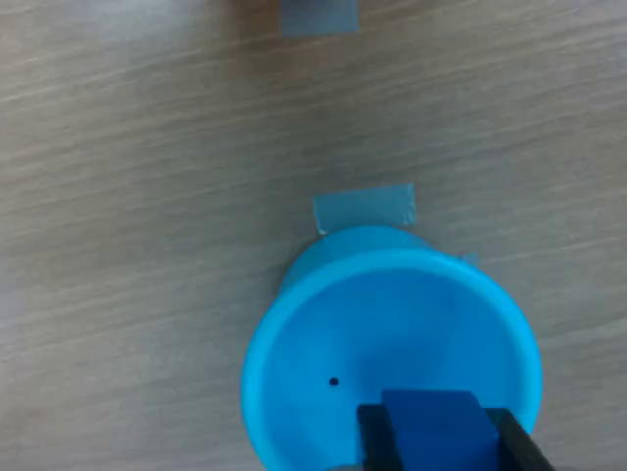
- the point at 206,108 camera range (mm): 249
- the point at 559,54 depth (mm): 247
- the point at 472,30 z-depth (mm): 244
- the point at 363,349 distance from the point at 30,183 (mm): 161
